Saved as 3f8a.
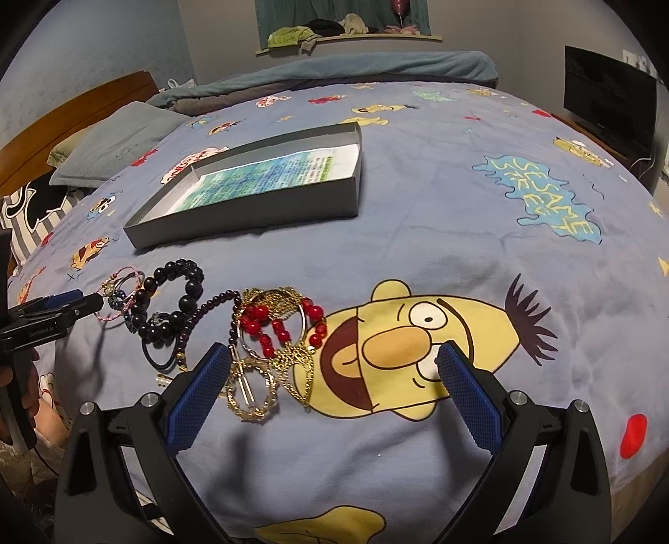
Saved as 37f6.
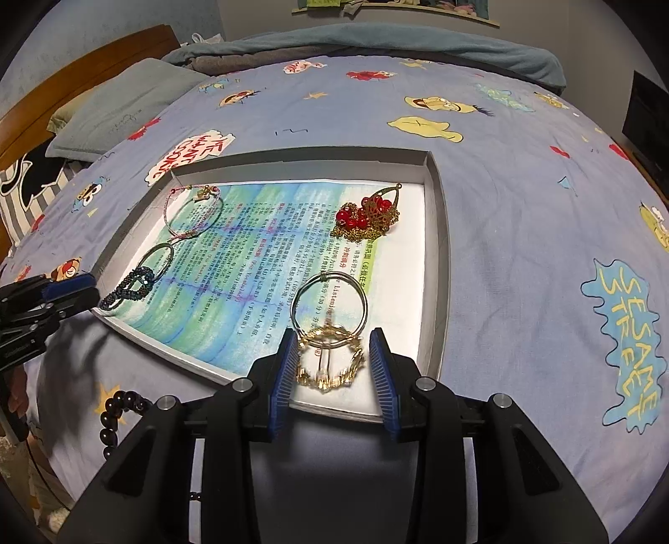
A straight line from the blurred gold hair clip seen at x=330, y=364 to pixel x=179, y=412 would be 84 millimeters long.
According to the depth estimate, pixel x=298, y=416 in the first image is 128 millimeters from the camera.
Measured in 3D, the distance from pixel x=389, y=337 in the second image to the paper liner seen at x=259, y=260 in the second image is 108 millimeters.
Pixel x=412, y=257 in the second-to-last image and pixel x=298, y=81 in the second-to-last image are 1207 millimeters apart.
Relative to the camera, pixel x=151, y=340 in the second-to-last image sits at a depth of 169 millimeters.
